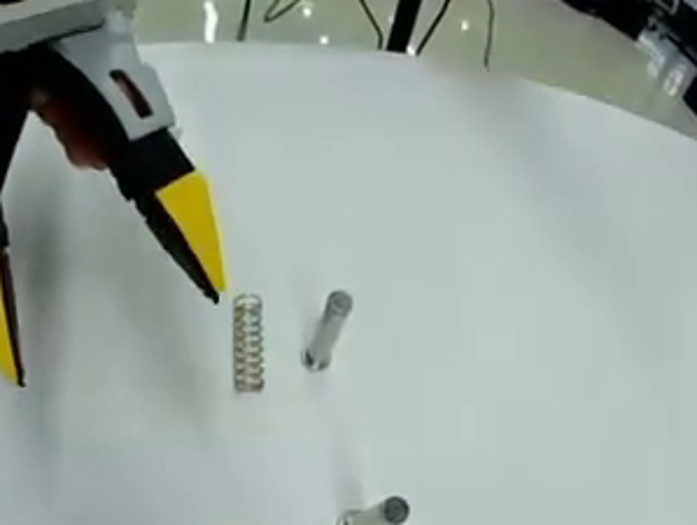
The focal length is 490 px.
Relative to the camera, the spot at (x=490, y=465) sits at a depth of 25 centimetres.
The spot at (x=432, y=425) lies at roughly 26 centimetres from the camera.
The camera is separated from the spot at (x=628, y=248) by 42 centimetres.
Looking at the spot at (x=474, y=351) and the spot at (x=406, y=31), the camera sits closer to the spot at (x=474, y=351).
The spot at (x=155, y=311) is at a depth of 26 centimetres.
